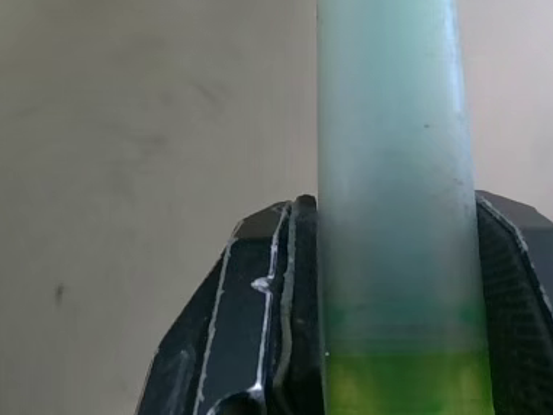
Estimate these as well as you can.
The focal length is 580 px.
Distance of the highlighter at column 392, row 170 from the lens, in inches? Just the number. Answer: 3.4
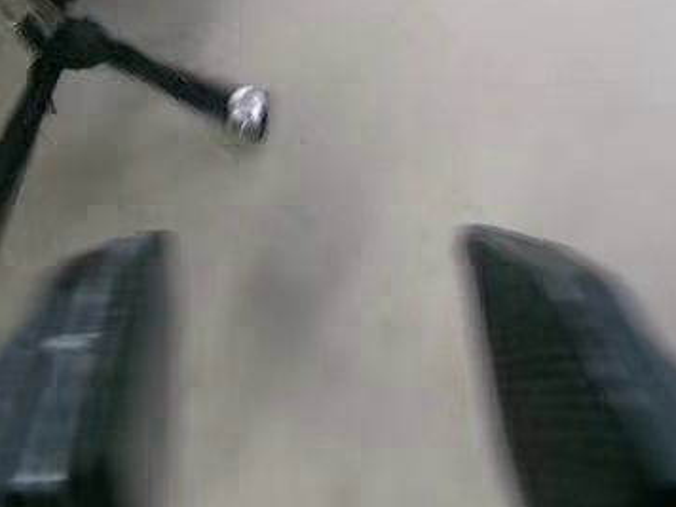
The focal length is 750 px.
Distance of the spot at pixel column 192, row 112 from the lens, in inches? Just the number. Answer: 5.6
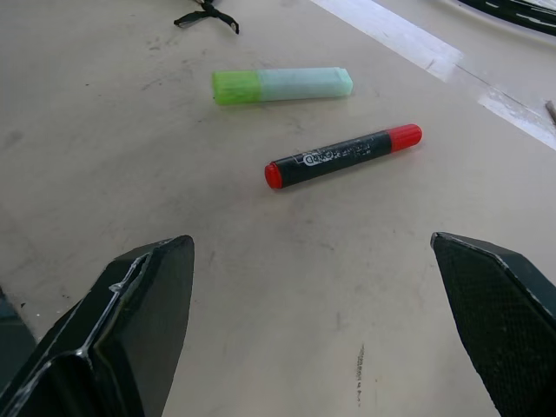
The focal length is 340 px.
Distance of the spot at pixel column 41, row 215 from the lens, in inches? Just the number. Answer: 7.0
